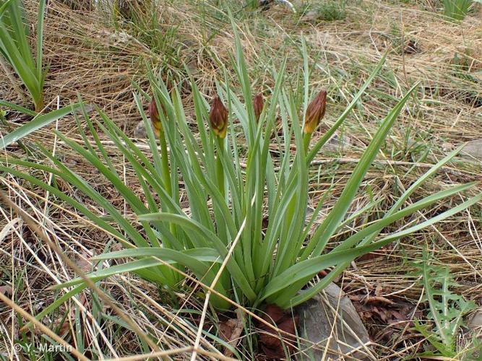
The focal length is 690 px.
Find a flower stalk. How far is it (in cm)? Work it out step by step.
Pixel: (220, 136)
Edges: (217, 95), (223, 196)
Apparent size = √((223 − 217)² + (196 − 95)²) = 101 px
Physical size ≈ 10.4 cm
Distance = focal length × physical size / apparent size = 690 × 10.4 / 101 = 71.0 cm
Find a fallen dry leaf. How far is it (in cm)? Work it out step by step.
Pixel: (275, 338)
Edges: (274, 359), (279, 307)
Apparent size = √((279 − 274)² + (359 − 307)²) = 52 px
Physical size ≈ 5.9 cm
Distance = focal length × physical size / apparent size = 690 × 5.9 / 52 = 78.3 cm
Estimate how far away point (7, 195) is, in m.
1.01
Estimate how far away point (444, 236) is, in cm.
98.7
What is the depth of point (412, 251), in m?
0.96
